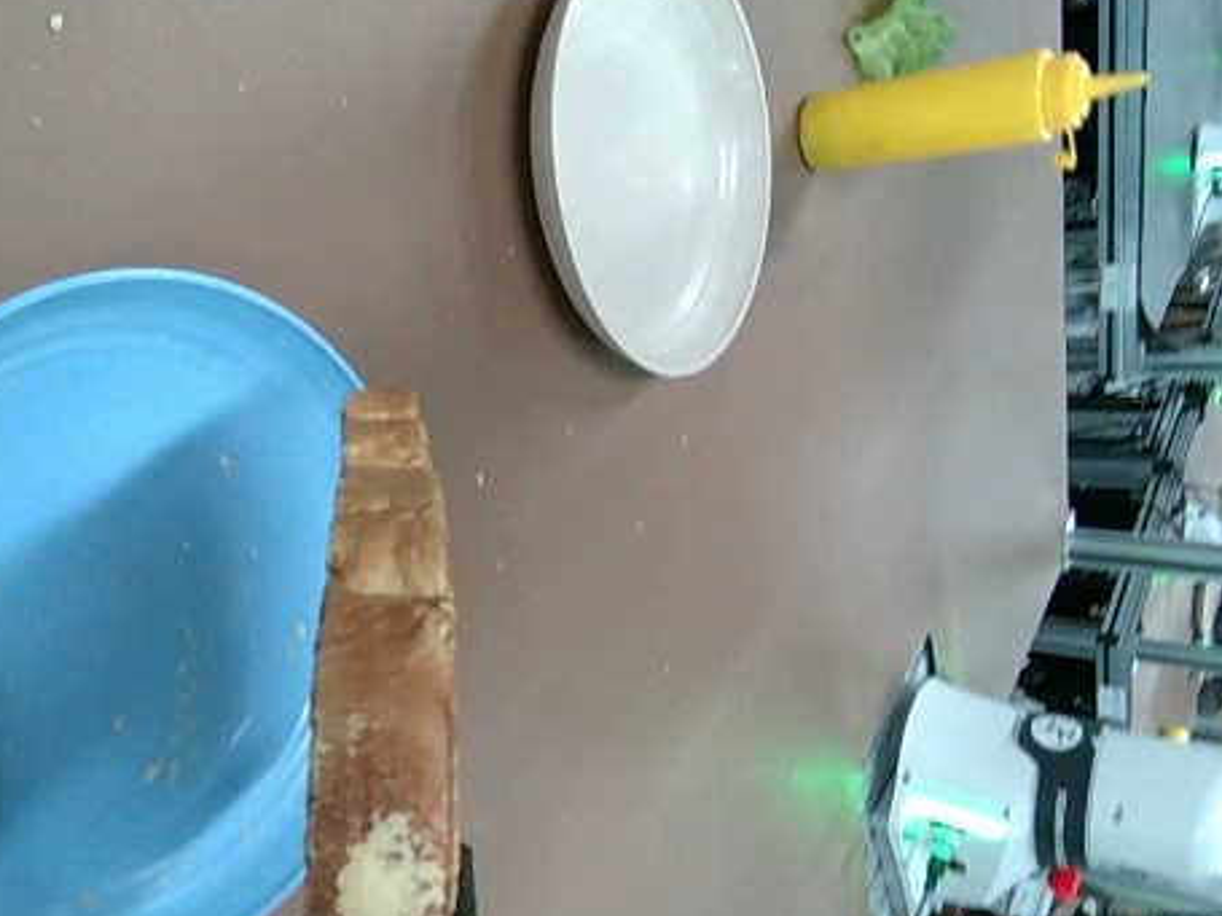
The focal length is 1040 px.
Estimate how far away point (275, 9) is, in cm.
33.8
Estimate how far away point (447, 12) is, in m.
0.401
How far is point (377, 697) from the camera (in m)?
0.128
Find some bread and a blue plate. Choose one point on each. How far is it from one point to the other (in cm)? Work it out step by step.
Bread: at (385, 828), depth ≈ 11.8 cm
Blue plate: at (44, 619), depth ≈ 28.6 cm
Difference in the image plane ≈ 10.7 cm
Depth difference = 28.6 - 11.8 = 16.8 cm
Straight-line distance = √(difference in the image plane² + depth difference²) = √(10.7² + 16.8²) = 19.9 cm
